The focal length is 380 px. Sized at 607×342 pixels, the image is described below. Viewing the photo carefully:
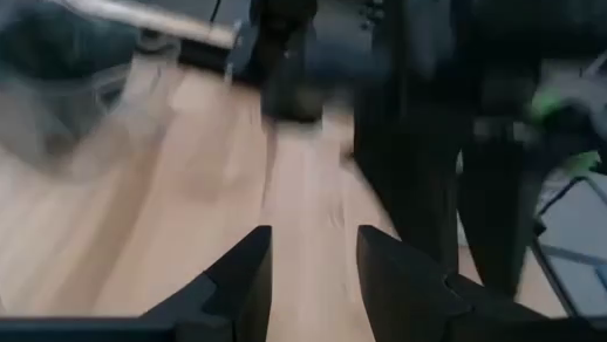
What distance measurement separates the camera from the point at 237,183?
421mm

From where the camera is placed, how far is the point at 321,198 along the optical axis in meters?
0.444

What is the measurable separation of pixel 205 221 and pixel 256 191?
74 mm

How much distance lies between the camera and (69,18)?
0.348 metres

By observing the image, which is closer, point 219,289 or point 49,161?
point 219,289

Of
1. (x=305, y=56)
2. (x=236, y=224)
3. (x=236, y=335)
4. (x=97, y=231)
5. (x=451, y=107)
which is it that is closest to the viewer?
(x=236, y=335)

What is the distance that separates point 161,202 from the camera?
1.212 feet

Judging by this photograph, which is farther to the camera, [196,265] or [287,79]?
[196,265]

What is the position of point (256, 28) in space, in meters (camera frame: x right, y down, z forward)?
(-0.070, -0.206, 0.550)

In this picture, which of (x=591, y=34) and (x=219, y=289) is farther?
(x=591, y=34)

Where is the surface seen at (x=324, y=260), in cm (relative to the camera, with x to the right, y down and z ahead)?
(2.0, 8.9, 37.4)

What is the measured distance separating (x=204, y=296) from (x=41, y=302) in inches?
10.83

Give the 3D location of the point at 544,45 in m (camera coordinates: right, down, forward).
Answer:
(0.093, -0.048, 0.152)

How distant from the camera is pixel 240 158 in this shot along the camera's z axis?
456 mm

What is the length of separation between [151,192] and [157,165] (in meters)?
0.042

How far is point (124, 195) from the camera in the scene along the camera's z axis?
0.362 meters

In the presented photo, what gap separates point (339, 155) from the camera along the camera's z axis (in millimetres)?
525

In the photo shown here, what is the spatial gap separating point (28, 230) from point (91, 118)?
0.356ft

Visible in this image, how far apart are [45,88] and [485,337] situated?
13.38 inches

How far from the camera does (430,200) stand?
15.8cm

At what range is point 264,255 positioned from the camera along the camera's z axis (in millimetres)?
86

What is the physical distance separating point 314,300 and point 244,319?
28.4 cm

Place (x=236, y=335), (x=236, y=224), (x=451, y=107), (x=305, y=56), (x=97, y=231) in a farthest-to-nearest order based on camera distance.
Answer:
1. (x=236, y=224)
2. (x=97, y=231)
3. (x=451, y=107)
4. (x=305, y=56)
5. (x=236, y=335)
